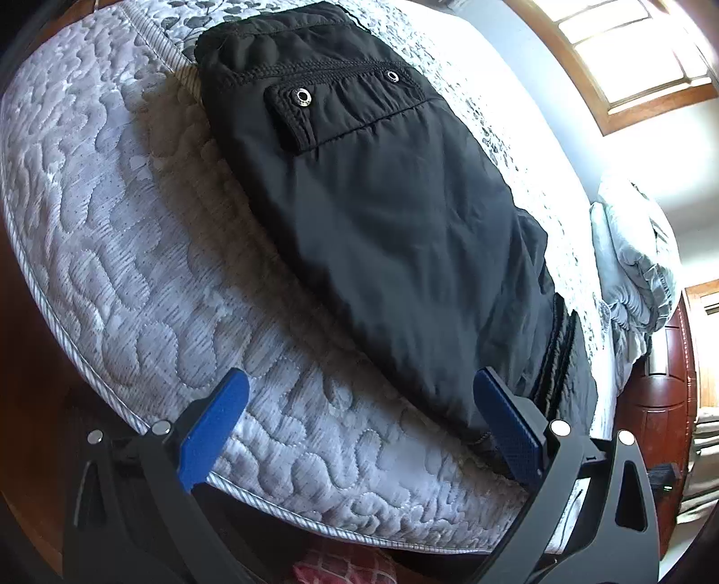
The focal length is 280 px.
Give me the range from the camera to the quilted grey mattress seen at column 135, row 270. Roughly 4.2 inches
Tell me the distance from the camera to pixel column 263, row 246. Roughly 6.1 inches
Is it pixel column 580, row 224 or pixel column 477, row 239 that's farther from the camera? Pixel column 580, row 224
Work out how far the quilted grey mattress seen at column 135, row 270 is from pixel column 477, row 239. Roughly 9.1 inches
